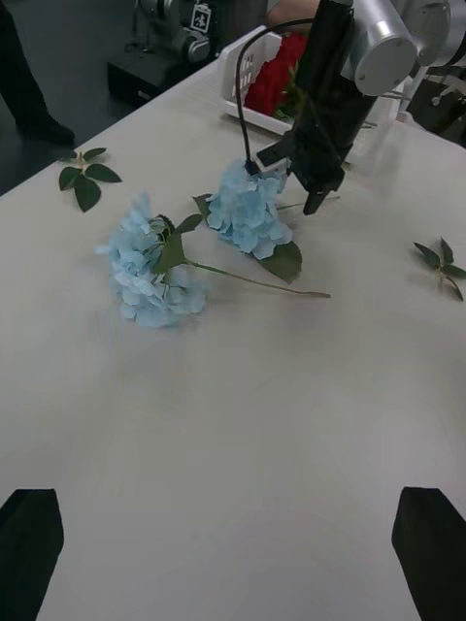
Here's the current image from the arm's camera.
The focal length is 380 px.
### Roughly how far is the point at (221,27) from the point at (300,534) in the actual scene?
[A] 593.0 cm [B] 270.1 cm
[B]

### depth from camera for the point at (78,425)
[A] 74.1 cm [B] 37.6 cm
[B]

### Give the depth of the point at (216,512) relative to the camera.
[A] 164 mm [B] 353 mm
[B]

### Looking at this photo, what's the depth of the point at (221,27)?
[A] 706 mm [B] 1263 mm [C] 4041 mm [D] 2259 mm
[D]

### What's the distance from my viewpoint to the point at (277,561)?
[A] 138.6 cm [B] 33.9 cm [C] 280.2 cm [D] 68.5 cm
[B]

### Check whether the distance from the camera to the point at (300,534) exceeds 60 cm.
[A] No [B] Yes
[A]

